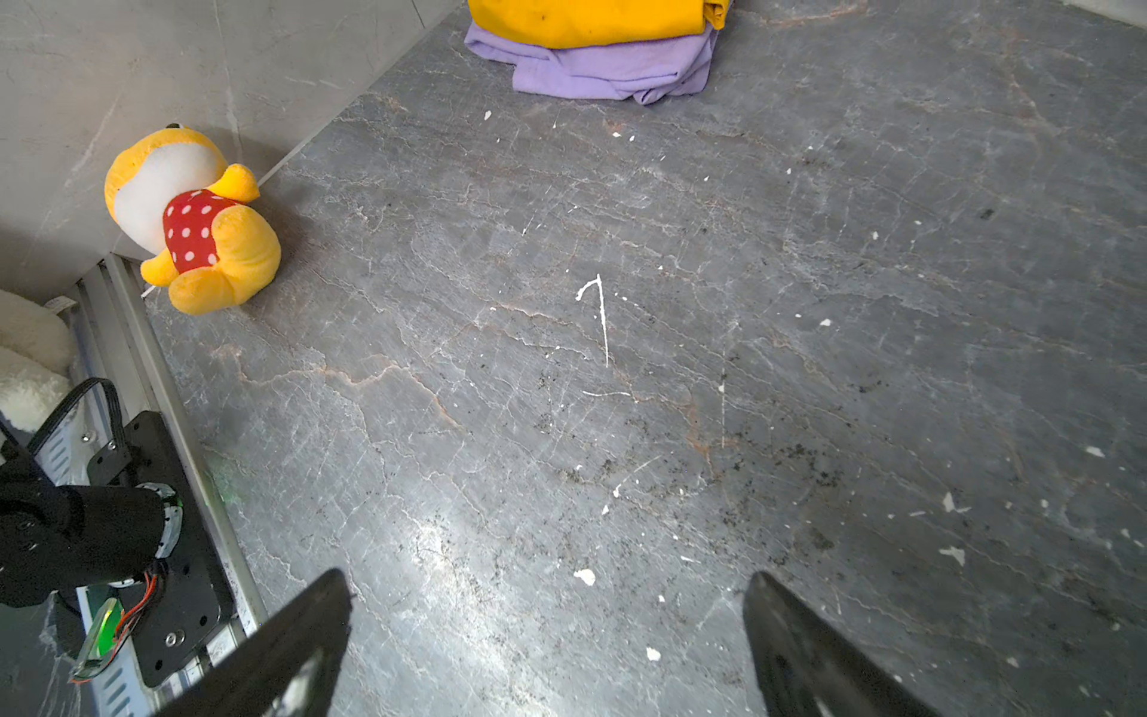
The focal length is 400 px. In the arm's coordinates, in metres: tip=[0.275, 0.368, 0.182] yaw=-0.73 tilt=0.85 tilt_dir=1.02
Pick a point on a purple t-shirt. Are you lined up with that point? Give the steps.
Purple t-shirt: pixel (609, 67)
Spot straight below the gripper: (611, 549)
Error right in the picture: about 0.014 m
Error up in the picture: about 0.343 m
Picture right, in the arm's axes = (cos(yaw), sin(yaw)) = (cos(-0.73), sin(-0.73)) = (0.745, -0.667)
Picture up, in the arm's axes = (-sin(yaw), cos(yaw)) = (0.667, 0.745)
Move = error right * picture right + error up * picture up = 0.014 * (0.745, -0.667) + 0.343 * (0.667, 0.745) = (0.239, 0.246) m
Target = tip + move = (0.275, 0.368) + (0.239, 0.246) = (0.514, 0.614) m
Length of the move = sqrt(0.239^2 + 0.246^2) = 0.343 m
Lined up (within 0.02 m)? 0.343 >= 0.02, so no
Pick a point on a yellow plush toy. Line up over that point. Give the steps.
Yellow plush toy: pixel (193, 217)
Spot straight below the gripper: (611, 549)
Error right in the picture: about -0.335 m
Error up in the picture: about 0.233 m
Picture right, in the arm's axes = (cos(yaw), sin(yaw)) = (cos(-0.73), sin(-0.73)) = (0.745, -0.667)
Picture up, in the arm's axes = (-sin(yaw), cos(yaw)) = (0.667, 0.745)
Move = error right * picture right + error up * picture up = -0.335 * (0.745, -0.667) + 0.233 * (0.667, 0.745) = (-0.094, 0.397) m
Target = tip + move = (0.275, 0.368) + (-0.094, 0.397) = (0.181, 0.765) m
Length of the move = sqrt((-0.094)^2 + 0.397^2) = 0.408 m
Lined up before moving (within 0.02 m)? 0.408 >= 0.02, so no
